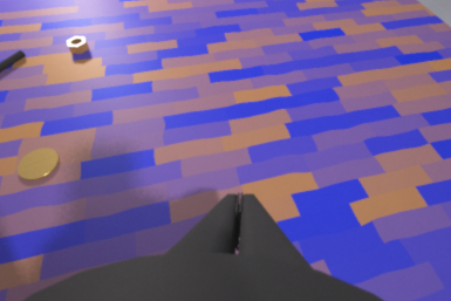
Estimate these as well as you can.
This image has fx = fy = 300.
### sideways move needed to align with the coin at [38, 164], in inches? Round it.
left 6

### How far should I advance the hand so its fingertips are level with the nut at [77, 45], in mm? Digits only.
156

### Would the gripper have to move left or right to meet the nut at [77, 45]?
left

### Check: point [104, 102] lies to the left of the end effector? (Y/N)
Y

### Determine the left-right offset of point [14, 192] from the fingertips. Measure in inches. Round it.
left 6

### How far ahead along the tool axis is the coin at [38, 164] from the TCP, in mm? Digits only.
63

